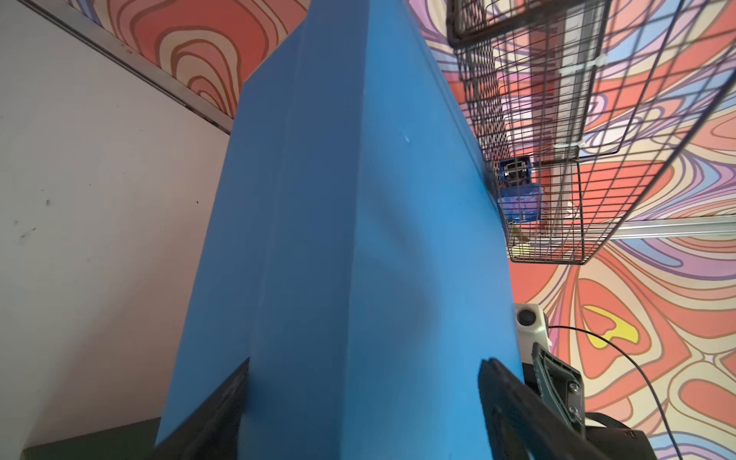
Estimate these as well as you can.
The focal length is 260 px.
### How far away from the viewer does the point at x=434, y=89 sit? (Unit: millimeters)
Approximately 144mm.

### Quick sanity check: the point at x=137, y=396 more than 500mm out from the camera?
No.

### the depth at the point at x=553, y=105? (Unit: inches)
Approximately 12.4in.

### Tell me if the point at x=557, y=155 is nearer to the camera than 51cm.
Yes.

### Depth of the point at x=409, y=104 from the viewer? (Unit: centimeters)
11.6cm from the camera.

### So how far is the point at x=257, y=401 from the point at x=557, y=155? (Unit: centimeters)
My estimate is 47.6cm.

